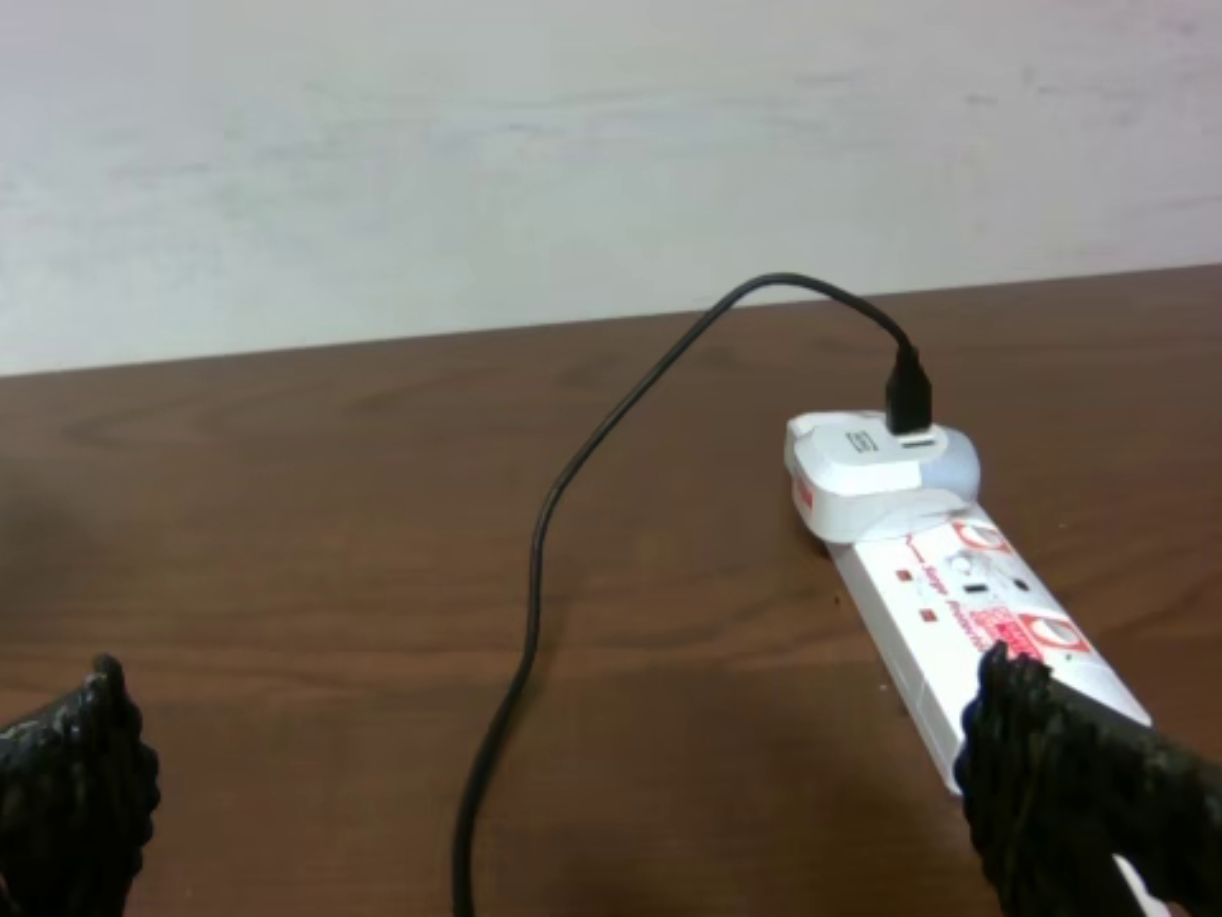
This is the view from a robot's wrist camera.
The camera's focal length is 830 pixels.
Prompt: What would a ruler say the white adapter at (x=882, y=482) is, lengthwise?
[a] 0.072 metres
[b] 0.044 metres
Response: [a]

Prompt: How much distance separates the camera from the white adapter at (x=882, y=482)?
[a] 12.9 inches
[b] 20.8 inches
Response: [a]

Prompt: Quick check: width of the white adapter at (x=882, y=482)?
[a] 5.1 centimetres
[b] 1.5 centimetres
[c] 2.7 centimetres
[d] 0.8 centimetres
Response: [a]

